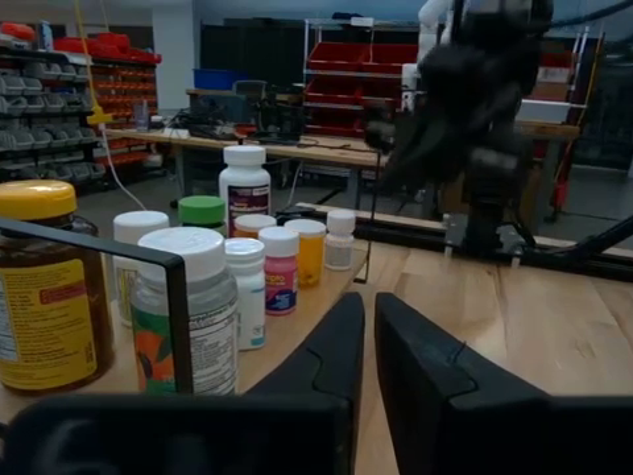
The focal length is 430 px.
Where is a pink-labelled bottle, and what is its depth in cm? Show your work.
Location: (281, 239)
Opposite edges: (278, 227), (278, 314)
Apparent span = 314 - 227 = 87 px
Real span: about 8.5 cm
Distance from the camera = focal length * real span / apparent span = 430 * 8.5 / 87 = 42.0 cm
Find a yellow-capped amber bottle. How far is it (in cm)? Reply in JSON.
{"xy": [40, 276], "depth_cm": 26.0}
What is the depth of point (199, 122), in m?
2.78
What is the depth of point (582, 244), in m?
0.70
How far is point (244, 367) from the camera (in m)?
0.34
